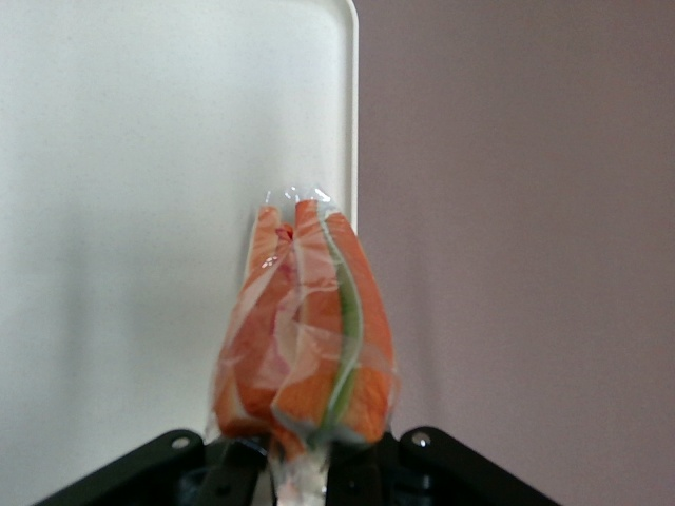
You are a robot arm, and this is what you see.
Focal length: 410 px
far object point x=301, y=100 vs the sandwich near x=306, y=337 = Point x=301, y=100.
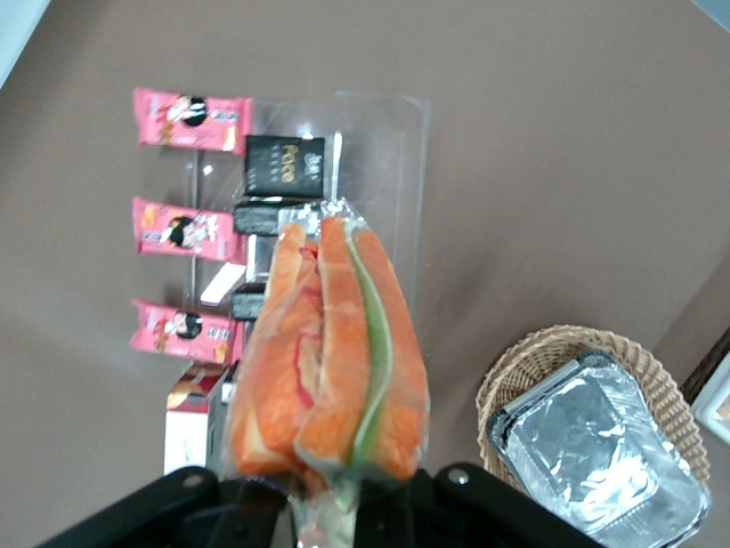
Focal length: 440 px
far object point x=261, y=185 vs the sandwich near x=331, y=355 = Point x=261, y=185.
